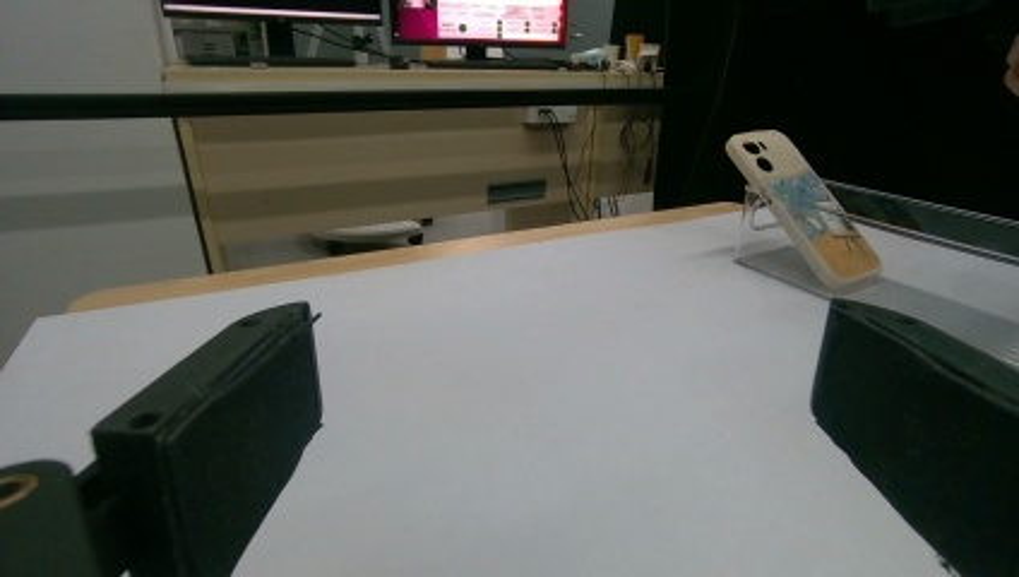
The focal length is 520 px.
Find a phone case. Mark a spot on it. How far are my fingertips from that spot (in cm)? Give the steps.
Where the fingertips would meet: pixel (555, 322), depth ~ 11.4 cm
Phone case: pixel (839, 256), depth ~ 44.0 cm
Ahead = object depth - fingertip depth = 44.0 - 11.4 = 32.6 cm
Right of the fingertips ~ 26.9 cm
Down from the fingertips ~ -3.5 cm
Straight-line distance = sqrt(ahead**2 + right**2 + down**2) = sqrt(32.6**2 + 26.9**2 + (-3.5)**2) = 42.4 cm
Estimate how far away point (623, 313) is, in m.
0.393
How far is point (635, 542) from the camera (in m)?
0.209
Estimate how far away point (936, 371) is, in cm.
6.9
